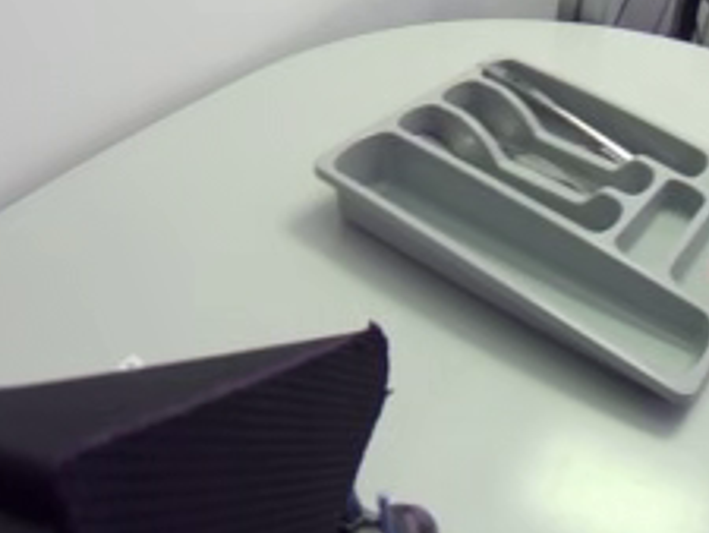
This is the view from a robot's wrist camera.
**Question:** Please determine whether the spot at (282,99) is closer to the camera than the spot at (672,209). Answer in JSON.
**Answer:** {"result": false}

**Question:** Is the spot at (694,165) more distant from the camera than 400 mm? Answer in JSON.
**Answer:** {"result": true}

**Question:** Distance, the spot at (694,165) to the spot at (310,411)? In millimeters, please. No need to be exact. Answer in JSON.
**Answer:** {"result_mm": 644}

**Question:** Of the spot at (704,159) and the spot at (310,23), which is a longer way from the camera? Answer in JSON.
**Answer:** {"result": "spot at (310,23)"}

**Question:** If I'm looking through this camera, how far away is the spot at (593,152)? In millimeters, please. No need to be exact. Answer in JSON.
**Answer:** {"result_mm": 659}

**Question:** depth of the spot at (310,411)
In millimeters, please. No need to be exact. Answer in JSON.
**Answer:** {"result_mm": 86}

